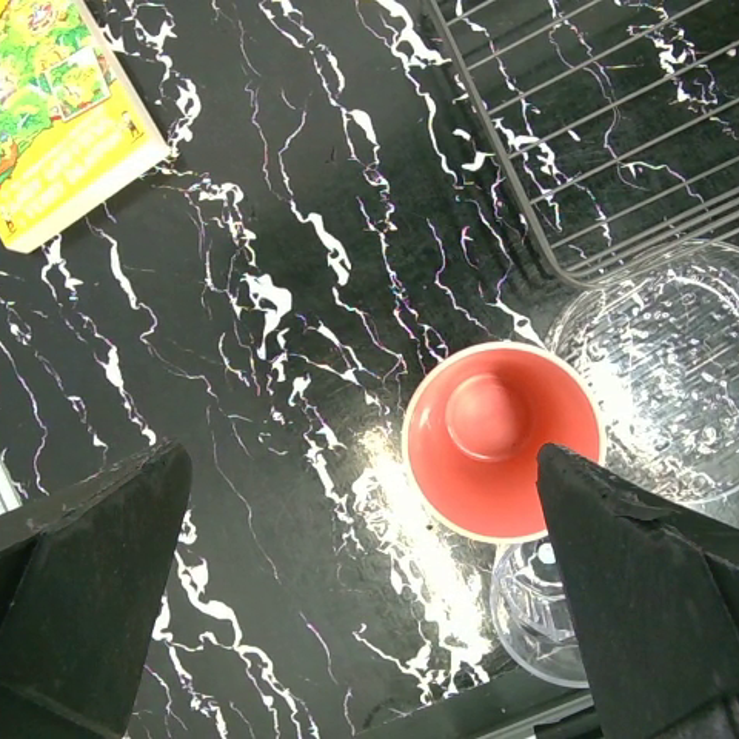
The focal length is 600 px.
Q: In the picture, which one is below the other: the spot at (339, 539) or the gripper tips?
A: the spot at (339, 539)
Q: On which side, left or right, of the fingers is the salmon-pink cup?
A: right
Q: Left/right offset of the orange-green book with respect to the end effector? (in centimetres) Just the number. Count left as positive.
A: 22.6
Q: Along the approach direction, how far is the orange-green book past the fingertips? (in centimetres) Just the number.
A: 31.3
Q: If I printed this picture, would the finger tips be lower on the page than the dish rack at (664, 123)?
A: yes
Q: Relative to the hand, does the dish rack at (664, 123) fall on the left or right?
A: right
